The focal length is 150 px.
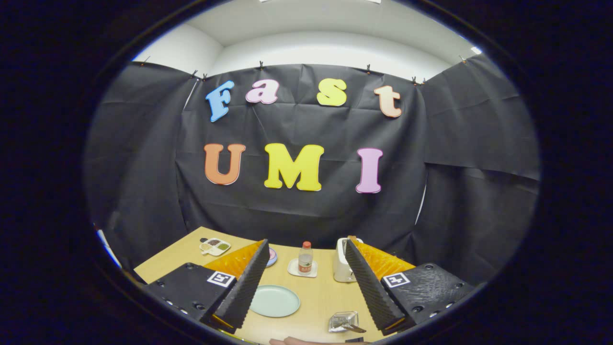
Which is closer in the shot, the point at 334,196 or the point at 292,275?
the point at 292,275

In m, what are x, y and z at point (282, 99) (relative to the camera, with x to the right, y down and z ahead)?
(-0.189, -0.587, 0.906)

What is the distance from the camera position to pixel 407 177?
86.5cm

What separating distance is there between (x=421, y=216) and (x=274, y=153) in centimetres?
108.2

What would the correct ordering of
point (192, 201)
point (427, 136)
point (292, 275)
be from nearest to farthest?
point (292, 275) → point (427, 136) → point (192, 201)

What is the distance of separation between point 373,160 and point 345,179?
22.4 centimetres

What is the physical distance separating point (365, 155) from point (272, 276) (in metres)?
0.906

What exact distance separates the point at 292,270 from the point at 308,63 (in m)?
1.554

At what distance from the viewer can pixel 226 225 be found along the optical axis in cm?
91.4

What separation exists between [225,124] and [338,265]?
3.796ft

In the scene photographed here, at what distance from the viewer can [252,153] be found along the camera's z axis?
917 millimetres

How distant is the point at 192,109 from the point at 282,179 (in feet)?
3.485

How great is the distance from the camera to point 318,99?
0.906 m

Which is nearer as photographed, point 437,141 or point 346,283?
point 346,283

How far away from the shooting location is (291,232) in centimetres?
92.2

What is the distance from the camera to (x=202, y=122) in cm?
89.2

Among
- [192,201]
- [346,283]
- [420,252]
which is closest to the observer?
[346,283]

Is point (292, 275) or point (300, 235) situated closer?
point (292, 275)

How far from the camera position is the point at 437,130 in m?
0.712

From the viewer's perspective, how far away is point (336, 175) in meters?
0.913

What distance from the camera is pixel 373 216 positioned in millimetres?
907

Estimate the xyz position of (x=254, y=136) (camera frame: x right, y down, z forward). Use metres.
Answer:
(-0.361, -0.288, 0.912)

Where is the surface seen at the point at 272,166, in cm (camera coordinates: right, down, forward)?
(-23.6, -6.4, 92.0)
